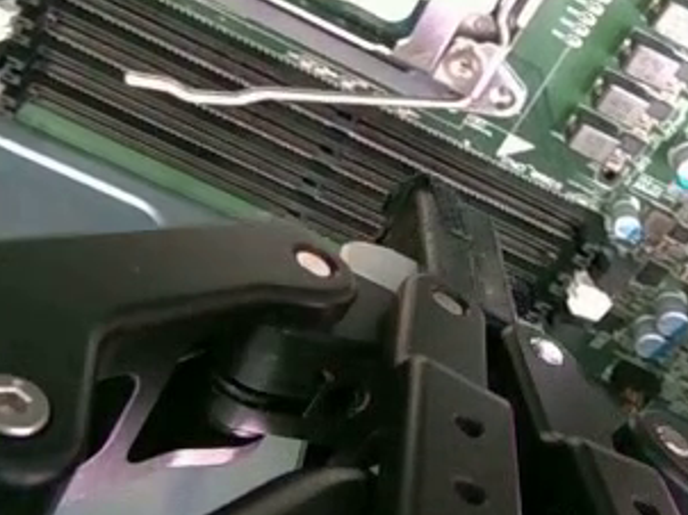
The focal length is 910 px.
Operator: Let me know the depth of pixel (557, 135). Answer in cm.
Robot: 20.9 cm
Operator: what depth is pixel (568, 320) at
Answer in cm.
Robot: 21.9 cm
Operator: What's the length of the vector from pixel (44, 10) to pixel (568, 320) (cm)?
Robot: 13.9 cm
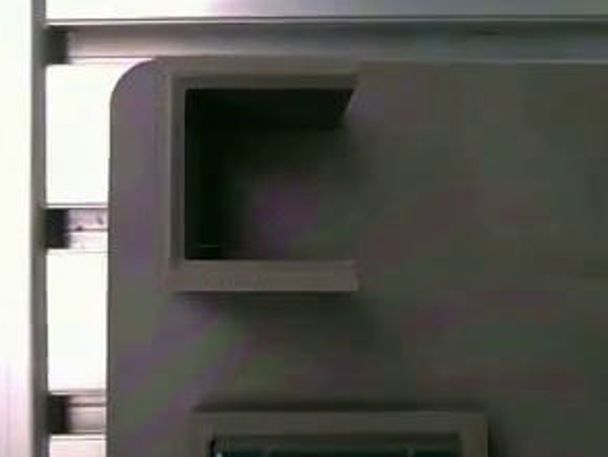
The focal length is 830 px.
Operator: Let me know the depth of pixel (223, 129). Answer in cm.
Robot: 16.9 cm
Operator: what depth is pixel (200, 202) at
Answer in cm.
Robot: 15.6 cm
Operator: What's the length of the vector from pixel (513, 370) to pixel (482, 61) (cm)?
Robot: 6.6 cm
